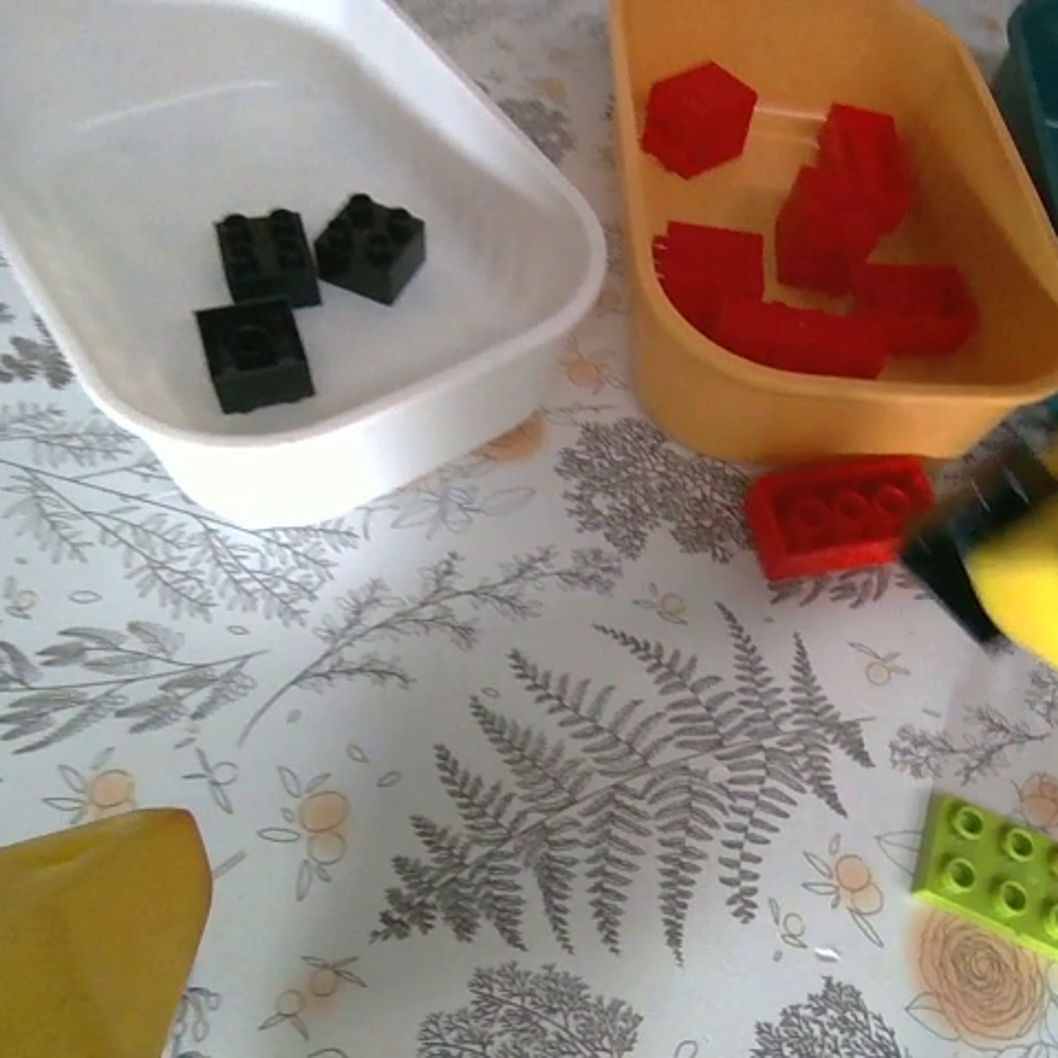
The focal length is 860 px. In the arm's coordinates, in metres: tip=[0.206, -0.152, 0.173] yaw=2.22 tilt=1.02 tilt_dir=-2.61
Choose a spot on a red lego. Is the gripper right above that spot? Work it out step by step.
Red lego: at (821, 519)
Going straight down, the gripper lands at: (521, 975)
Error right in the image ~ 0.094 m
Error up in the image ~ 0.138 m
Image right, in the arm's axes = (cos(yaw), sin(yaw)) = (cos(2.22), sin(2.22)) = (-0.605, 0.797)
Image up, in the arm's axes = (-sin(yaw), cos(yaw)) = (-0.797, -0.605)
Move = error right * image right + error up * image up = 0.094 * (-0.605, 0.797) + 0.138 * (-0.797, -0.605) = (-0.167, -0.009) m
New position = tip + move = (0.206, -0.152) + (-0.167, -0.009) = (0.039, -0.161) m
Length of the move = sqrt((-0.167)**2 + (-0.009)**2) = 0.167 m
Lined up (within 0.02 m)? 0.167 >= 0.02, so no
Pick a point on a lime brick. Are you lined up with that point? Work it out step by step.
Lime brick: at (988, 869)
Going straight down, the gripper lands at: (521, 975)
Error right in the image ~ 0.136 m
Error up in the image ~ 0.027 m
Image right, in the arm's axes = (cos(yaw), sin(yaw)) = (cos(2.22), sin(2.22)) = (-0.605, 0.797)
Image up, in the arm's axes = (-sin(yaw), cos(yaw)) = (-0.797, -0.605)
Move = error right * image right + error up * image up = 0.136 * (-0.605, 0.797) + 0.027 * (-0.797, -0.605) = (-0.104, 0.092) m
New position = tip + move = (0.206, -0.152) + (-0.104, 0.092) = (0.102, -0.060) m
Length of the move = sqrt((-0.104)**2 + 0.092**2) = 0.139 m
Lined up (within 0.02 m)? 0.139 >= 0.02, so no
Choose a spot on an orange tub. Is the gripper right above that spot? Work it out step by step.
Orange tub: at (807, 54)
Going straight down, the gripper lands at: (521, 975)
Error right in the image ~ 0.115 m
Error up in the image ~ 0.393 m
Image right, in the arm's axes = (cos(yaw), sin(yaw)) = (cos(2.22), sin(2.22)) = (-0.605, 0.797)
Image up, in the arm's axes = (-sin(yaw), cos(yaw)) = (-0.797, -0.605)
Move = error right * image right + error up * image up = 0.115 * (-0.605, 0.797) + 0.393 * (-0.797, -0.605) = (-0.383, -0.146) m
New position = tip + move = (0.206, -0.152) + (-0.383, -0.146) = (-0.177, -0.298) m
Length of the move = sqrt((-0.383)**2 + (-0.146)**2) = 0.410 m
Lined up (within 0.02 m)? 0.410 >= 0.02, so no
